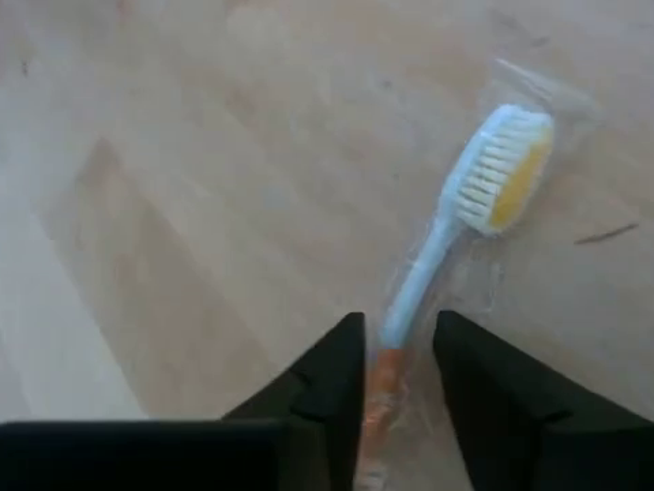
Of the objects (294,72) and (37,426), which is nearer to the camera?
(37,426)

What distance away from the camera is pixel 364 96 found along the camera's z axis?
102mm

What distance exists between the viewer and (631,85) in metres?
0.08

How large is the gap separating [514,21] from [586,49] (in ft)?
0.05

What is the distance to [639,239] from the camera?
74mm

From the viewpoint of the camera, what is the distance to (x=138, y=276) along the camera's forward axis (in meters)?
0.12

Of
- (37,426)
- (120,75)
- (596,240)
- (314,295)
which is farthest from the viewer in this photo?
(120,75)

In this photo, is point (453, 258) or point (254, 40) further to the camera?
point (254, 40)

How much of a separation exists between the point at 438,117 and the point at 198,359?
80 millimetres

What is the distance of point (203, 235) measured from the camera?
115mm

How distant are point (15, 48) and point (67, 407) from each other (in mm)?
124

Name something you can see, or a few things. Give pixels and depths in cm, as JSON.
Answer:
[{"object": "wrapped white-handled toothbrush", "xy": [440, 250], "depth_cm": 8.8}]

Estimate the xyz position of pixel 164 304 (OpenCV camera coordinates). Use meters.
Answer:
(-0.042, 0.015, 0.116)

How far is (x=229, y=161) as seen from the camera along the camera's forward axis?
0.12 metres

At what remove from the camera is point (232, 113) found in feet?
0.38

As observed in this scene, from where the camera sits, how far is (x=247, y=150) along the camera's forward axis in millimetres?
113

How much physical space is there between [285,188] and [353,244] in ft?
0.07

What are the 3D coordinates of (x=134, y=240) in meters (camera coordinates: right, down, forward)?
(-0.052, -0.001, 0.124)
